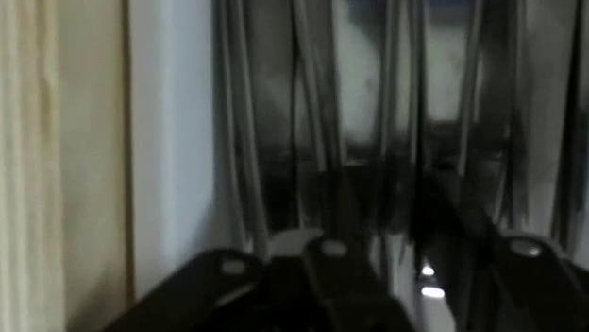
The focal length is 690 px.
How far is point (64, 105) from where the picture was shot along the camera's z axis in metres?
0.106

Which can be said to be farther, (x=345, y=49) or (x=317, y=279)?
(x=345, y=49)

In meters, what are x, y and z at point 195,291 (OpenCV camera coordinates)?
(-0.016, 0.020, 0.112)

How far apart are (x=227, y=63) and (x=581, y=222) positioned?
97 millimetres

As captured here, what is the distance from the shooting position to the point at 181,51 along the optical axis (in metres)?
0.148

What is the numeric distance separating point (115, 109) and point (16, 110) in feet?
0.104

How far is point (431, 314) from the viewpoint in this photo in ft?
0.598

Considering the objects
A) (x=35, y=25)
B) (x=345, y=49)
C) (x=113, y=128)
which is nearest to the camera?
(x=35, y=25)

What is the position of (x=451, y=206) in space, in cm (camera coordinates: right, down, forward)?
(3.4, 0.9, 15.1)

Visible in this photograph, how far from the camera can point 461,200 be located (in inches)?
5.96

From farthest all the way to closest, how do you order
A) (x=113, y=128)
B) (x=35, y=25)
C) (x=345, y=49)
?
(x=345, y=49), (x=113, y=128), (x=35, y=25)

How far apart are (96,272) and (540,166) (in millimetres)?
110

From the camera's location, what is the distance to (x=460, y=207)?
0.149m

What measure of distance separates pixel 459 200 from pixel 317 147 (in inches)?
1.54

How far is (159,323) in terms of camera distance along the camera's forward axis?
10.4cm

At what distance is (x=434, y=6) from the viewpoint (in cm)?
16.6

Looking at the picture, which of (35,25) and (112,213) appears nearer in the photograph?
(35,25)

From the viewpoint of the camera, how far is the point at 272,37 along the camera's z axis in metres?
0.169

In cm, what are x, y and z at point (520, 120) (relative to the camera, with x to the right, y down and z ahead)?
(5.5, -1.1, 17.1)

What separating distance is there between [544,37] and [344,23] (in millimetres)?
47

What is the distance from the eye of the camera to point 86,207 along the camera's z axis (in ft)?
0.390

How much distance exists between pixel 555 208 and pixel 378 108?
2.05 inches

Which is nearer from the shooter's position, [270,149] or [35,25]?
[35,25]
